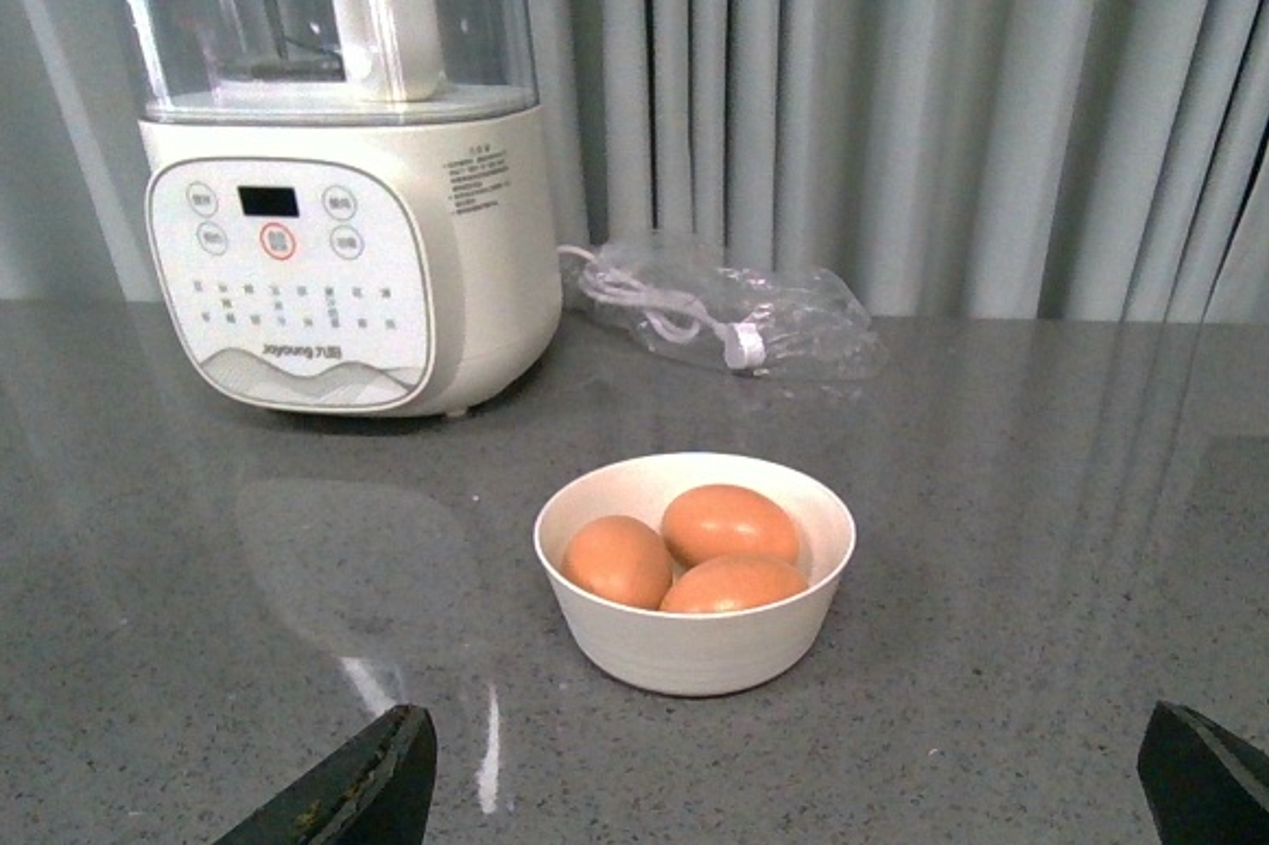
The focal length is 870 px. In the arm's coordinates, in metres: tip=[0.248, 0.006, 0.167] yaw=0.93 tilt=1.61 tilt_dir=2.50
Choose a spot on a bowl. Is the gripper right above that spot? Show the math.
Bowl: pixel (667, 653)
Going straight down, the gripper lands: below the picture
Gap right in the picture ≈ -0.022 m
Gap up in the picture ≈ 0.160 m
Picture right, in the arm's axes = (cos(yaw), sin(yaw)) = (cos(0.93), sin(0.93)) = (0.598, 0.802)
Picture up, in the arm's axes = (-sin(yaw), cos(yaw)) = (-0.802, 0.598)
Move = gap right × picture right + gap up × picture up = -0.022 × (0.598, 0.802) + 0.160 × (-0.802, 0.598) = (-0.141, 0.078) m
Goal = tip + move = (0.248, 0.006) + (-0.141, 0.078) = (0.107, 0.084) m
Length of the move = √((-0.141)² + 0.078²) = 0.161 m
Lined up (within 0.02 m)? 0.161 ≥ 0.02, so no
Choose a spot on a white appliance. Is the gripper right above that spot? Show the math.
White appliance: pixel (352, 219)
Going straight down, the gripper lands: below the picture
Gap right in the picture ≈ -0.182 m
Gap up in the picture ≈ 0.372 m
Picture right, in the arm's axes = (cos(yaw), sin(yaw)) = (cos(0.93), sin(0.93)) = (0.598, 0.802)
Picture up, in the arm's axes = (-sin(yaw), cos(yaw)) = (-0.802, 0.598)
Move = gap right × picture right + gap up × picture up = -0.182 × (0.598, 0.802) + 0.372 × (-0.802, 0.598) = (-0.407, 0.076) m
Goal = tip + move = (0.248, 0.006) + (-0.407, 0.076) = (-0.159, 0.082) m
Length of the move = √((-0.407)² + 0.076²) = 0.414 m
Lined up (within 0.02 m)? 0.414 ≥ 0.02, so no
